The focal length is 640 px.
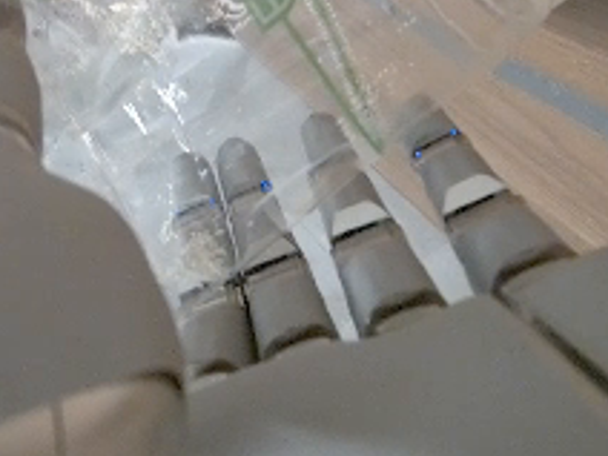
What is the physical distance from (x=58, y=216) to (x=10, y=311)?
10 mm

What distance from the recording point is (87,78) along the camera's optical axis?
0.360ft

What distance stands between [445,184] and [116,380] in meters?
0.10

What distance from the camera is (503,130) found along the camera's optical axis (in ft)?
1.17

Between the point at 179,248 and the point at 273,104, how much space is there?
31 millimetres

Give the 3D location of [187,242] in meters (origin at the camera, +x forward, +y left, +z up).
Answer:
(0.119, 0.023, -0.002)

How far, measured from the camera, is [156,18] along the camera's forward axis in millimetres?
113

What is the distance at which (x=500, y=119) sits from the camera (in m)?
0.35

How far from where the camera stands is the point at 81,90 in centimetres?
11.0

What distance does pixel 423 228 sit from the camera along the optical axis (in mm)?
583

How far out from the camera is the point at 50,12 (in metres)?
0.11

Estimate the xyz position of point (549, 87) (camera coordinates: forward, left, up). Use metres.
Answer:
(0.291, -0.100, 0.056)

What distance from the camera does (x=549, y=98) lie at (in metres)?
0.30

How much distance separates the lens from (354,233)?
13.1 centimetres

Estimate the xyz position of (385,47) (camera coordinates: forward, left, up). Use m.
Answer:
(0.129, -0.015, 0.033)
